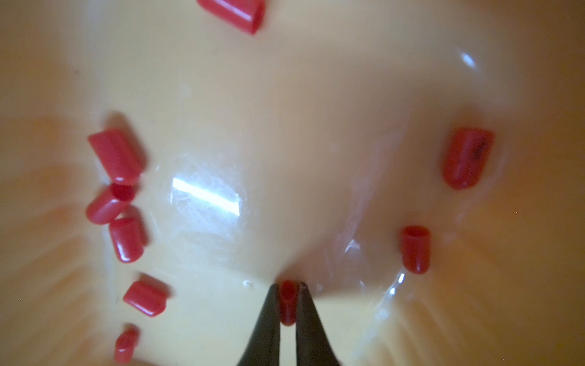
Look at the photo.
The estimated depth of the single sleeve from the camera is 8.8 cm.
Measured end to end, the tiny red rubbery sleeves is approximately 1.8 cm.
